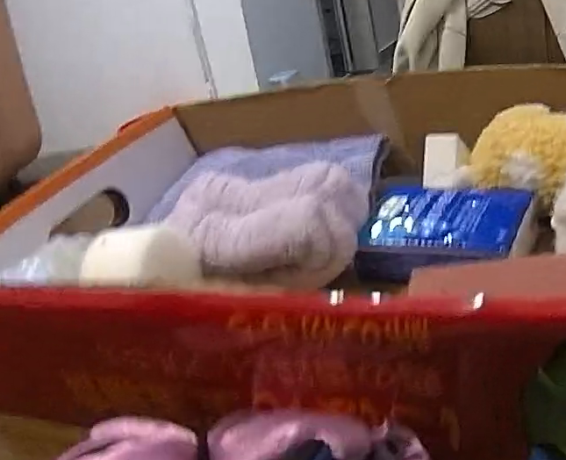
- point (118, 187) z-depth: 0.387 m
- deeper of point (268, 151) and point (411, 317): point (268, 151)
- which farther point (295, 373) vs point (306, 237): point (306, 237)
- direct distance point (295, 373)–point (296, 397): 0.010 m
